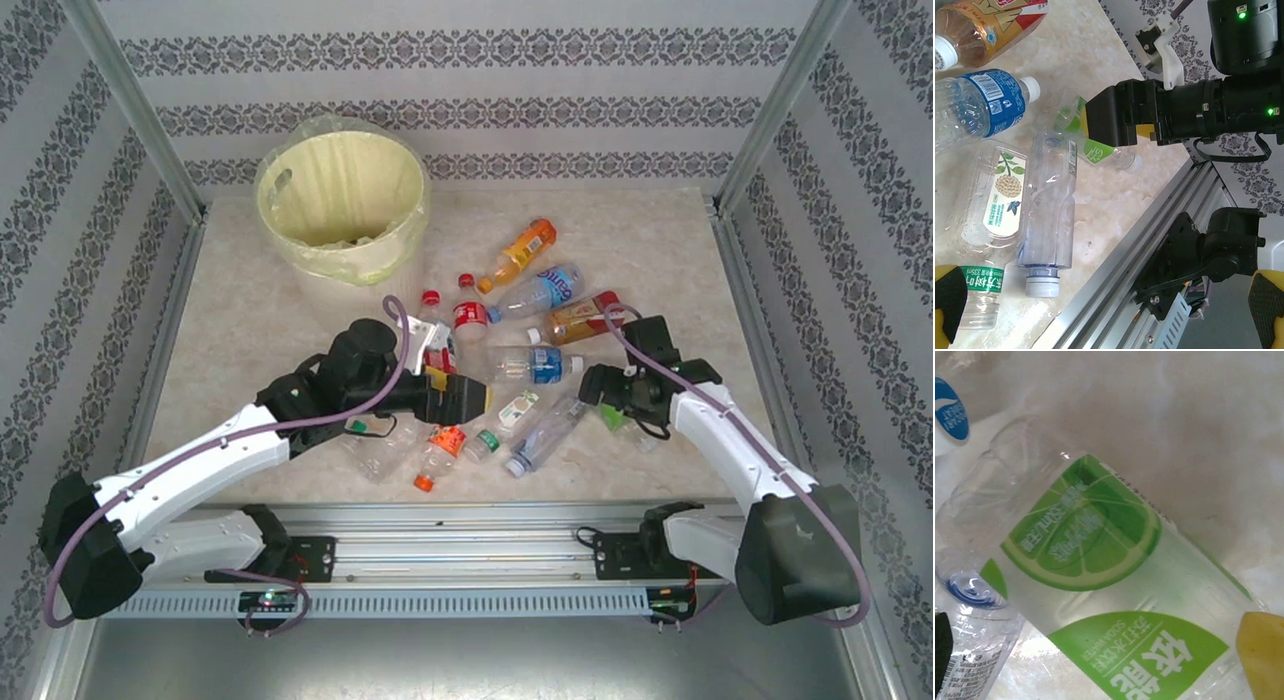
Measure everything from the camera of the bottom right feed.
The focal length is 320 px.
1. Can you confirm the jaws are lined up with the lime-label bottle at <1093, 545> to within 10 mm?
No
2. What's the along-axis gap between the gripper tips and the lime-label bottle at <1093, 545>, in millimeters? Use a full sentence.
For the fingertips to be even with the lime-label bottle at <1093, 545>, the arm must advance 10 mm.
